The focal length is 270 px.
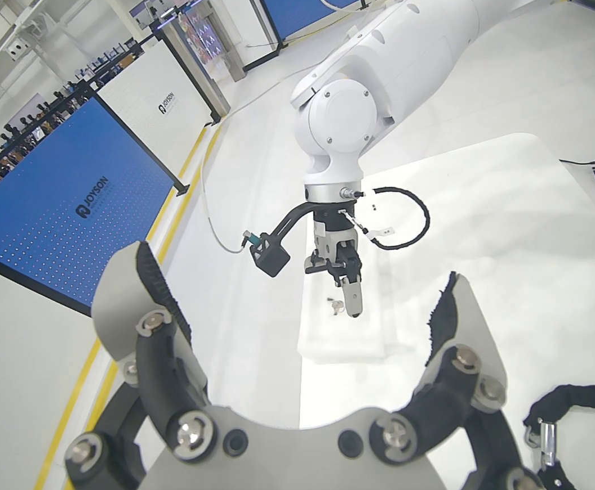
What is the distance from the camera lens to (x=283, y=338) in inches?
50.43

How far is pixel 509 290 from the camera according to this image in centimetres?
45.8

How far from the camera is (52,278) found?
1.581 m

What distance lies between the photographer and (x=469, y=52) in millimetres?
2159

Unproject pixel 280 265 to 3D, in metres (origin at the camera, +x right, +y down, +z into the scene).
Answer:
(-0.020, 0.026, 0.332)

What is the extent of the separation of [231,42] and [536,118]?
4.485 meters

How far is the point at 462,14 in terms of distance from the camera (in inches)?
11.22

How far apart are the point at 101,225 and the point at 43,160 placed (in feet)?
1.758

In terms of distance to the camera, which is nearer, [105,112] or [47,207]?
[47,207]

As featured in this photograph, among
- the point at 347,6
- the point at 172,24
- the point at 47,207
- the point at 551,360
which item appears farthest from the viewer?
the point at 347,6

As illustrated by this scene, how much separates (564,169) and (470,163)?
0.609ft

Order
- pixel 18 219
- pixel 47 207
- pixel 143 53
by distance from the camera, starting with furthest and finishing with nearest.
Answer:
1. pixel 143 53
2. pixel 47 207
3. pixel 18 219

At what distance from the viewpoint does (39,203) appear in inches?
62.89

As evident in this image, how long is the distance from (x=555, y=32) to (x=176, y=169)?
3.512 metres

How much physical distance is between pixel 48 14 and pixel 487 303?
6.855m

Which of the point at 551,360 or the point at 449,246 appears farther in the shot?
the point at 449,246

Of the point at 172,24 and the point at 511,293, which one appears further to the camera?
the point at 172,24

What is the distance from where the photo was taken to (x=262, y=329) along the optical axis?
136.3cm

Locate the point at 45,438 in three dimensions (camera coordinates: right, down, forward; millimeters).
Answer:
(-1510, 1158, 1428)

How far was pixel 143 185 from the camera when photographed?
2376 mm

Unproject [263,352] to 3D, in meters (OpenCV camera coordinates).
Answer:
(-0.162, 0.520, 1.279)

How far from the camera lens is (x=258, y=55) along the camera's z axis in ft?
14.934

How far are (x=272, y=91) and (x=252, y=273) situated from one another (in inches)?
113.01
